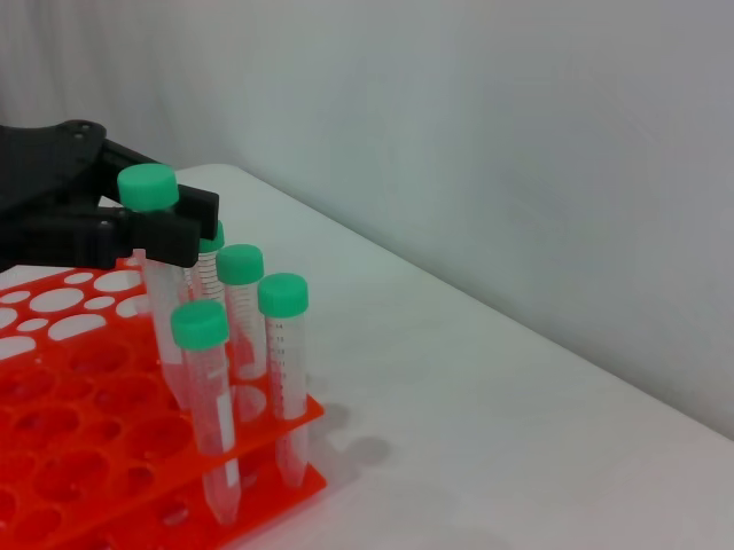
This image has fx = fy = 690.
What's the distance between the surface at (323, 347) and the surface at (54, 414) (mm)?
Approximately 169 mm
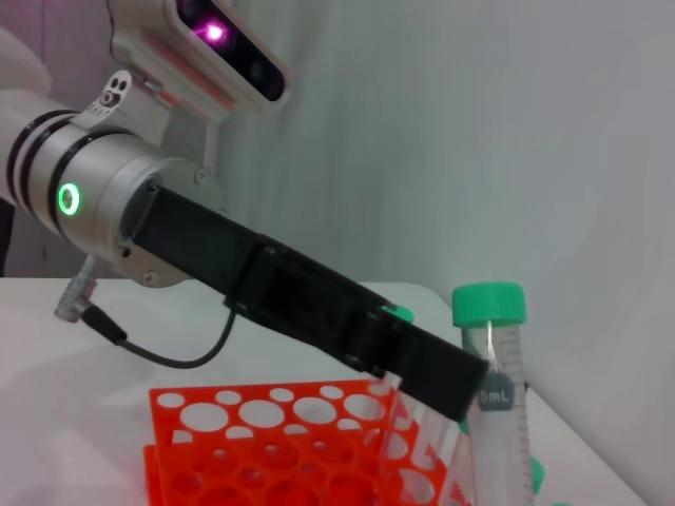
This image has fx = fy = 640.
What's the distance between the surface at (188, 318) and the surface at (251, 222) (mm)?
Approximately 788 mm
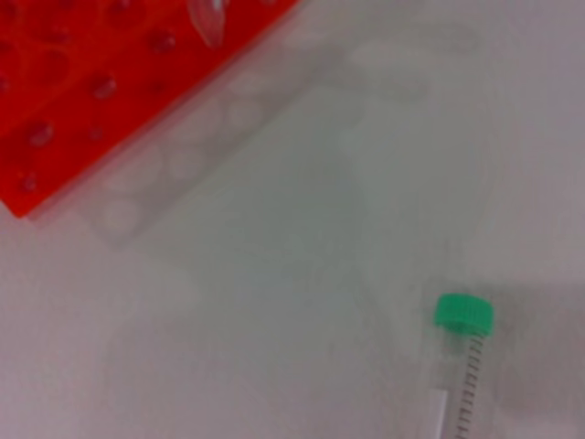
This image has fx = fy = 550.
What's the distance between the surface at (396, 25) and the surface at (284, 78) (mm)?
Approximately 64 mm
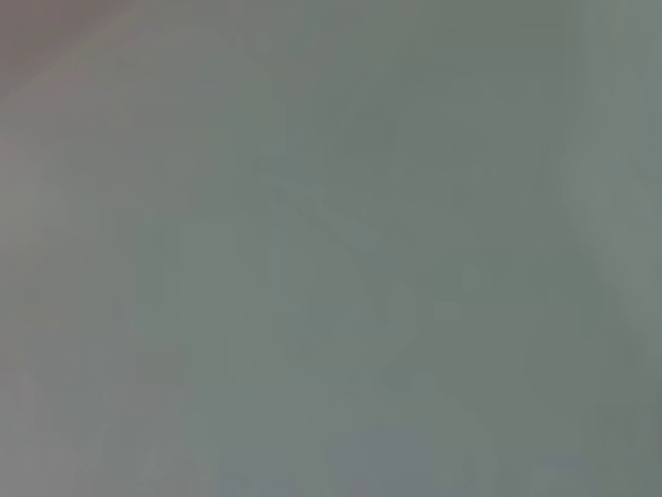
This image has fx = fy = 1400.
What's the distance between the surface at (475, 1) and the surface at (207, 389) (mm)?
Approximately 74 mm
